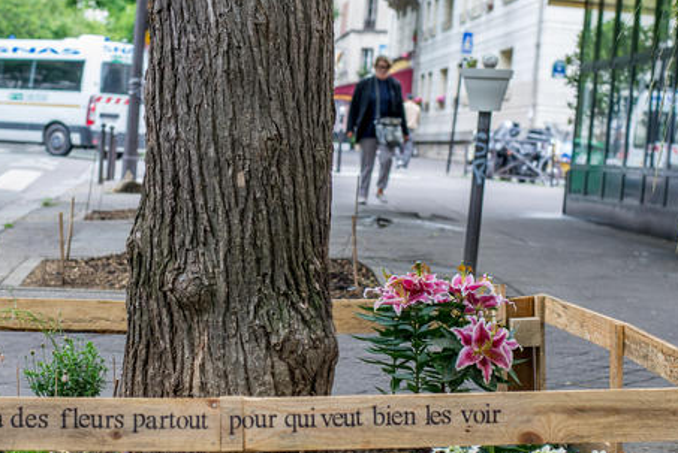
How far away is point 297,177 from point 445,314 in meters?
0.64

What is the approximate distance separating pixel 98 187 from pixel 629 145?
24.8 ft

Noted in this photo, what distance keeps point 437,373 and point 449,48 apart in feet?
150

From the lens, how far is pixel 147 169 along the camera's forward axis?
4018 millimetres

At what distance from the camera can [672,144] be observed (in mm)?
15115

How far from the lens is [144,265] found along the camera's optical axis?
4.01 meters

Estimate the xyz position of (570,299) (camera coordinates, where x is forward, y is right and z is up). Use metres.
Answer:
(9.00, 1.61, -0.51)

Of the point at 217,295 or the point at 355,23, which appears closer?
the point at 217,295

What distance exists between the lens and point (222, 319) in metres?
3.91

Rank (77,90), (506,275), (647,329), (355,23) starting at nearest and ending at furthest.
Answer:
1. (647,329)
2. (506,275)
3. (77,90)
4. (355,23)

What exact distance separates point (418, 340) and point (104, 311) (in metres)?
1.34

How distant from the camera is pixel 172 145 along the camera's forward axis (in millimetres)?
3933

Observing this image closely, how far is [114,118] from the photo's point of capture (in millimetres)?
30200

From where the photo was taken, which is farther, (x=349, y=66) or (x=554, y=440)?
(x=349, y=66)

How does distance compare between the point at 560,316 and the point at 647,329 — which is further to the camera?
the point at 647,329

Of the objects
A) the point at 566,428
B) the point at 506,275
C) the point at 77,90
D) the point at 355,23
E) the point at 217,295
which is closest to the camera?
the point at 566,428

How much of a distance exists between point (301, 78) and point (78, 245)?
7.10 meters

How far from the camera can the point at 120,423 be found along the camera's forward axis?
10.3 feet

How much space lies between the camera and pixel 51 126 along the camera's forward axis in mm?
30270

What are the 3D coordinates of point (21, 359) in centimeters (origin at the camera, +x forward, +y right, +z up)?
(612, -154, -65)

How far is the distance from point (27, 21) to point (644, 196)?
60788 millimetres

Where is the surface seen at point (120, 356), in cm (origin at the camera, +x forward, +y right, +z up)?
(638, -110, -66)

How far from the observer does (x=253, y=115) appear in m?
3.91
